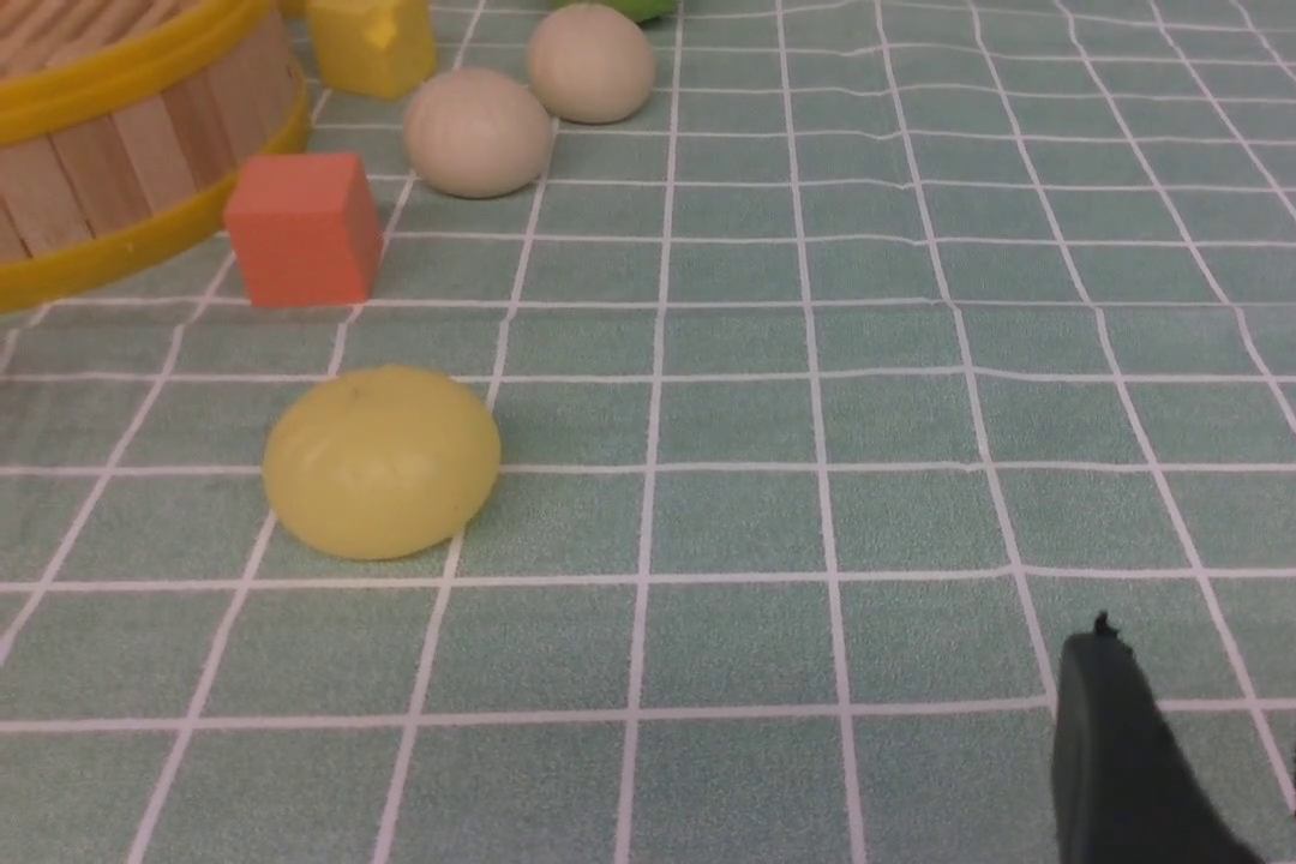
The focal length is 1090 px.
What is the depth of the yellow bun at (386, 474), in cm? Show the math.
Real size: about 4.6 cm
Edge pixels: (346, 374), (417, 551)
Size in the image = sqrt((417 - 346)^2 + (551 - 374)^2) = 191 px
Depth = focal length * real size / size in the image = 1090 * 4.6 / 191 = 26.3 cm
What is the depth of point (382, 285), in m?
0.36
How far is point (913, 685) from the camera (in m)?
0.25
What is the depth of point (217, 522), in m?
0.28
